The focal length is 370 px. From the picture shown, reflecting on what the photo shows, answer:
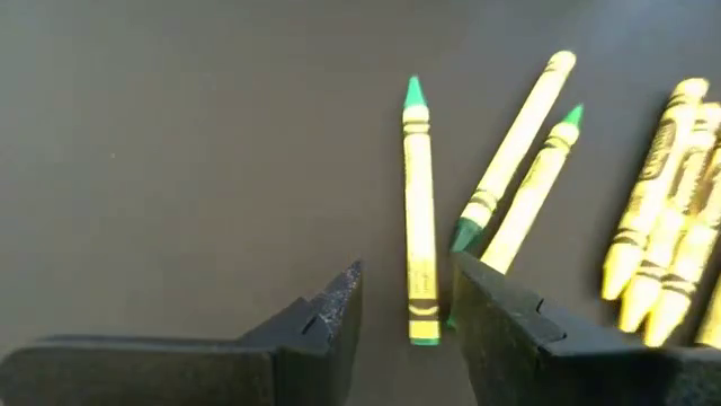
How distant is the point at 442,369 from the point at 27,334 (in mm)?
128

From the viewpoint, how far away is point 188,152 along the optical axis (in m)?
0.129

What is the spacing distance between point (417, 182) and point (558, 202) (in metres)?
0.053

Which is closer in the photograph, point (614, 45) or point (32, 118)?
point (32, 118)

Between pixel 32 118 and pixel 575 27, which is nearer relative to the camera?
pixel 32 118

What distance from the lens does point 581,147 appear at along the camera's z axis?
0.450ft

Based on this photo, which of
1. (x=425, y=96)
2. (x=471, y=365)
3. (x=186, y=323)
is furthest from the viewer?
(x=425, y=96)

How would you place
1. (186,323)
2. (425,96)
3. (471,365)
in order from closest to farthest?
1. (471,365)
2. (186,323)
3. (425,96)

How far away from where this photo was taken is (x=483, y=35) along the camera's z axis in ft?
0.491

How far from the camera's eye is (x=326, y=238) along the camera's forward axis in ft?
0.403

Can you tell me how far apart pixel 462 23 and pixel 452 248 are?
3.76 inches

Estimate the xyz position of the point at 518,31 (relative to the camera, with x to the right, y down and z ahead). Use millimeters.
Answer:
(65, -73, 151)

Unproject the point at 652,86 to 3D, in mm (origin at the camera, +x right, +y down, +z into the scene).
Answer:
(117, -49, 147)

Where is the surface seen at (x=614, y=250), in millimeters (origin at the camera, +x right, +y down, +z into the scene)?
(84, 15, 121)

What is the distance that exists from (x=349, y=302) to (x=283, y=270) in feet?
0.154

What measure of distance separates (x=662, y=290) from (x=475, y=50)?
10.9cm

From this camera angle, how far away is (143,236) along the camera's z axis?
0.120 meters

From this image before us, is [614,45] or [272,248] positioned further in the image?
[614,45]

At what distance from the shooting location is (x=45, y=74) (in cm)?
13.5

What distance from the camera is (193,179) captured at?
0.126 m

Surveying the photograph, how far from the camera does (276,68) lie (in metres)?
0.141

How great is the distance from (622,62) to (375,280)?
13.6 cm

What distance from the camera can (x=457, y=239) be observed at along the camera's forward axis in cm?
12.1
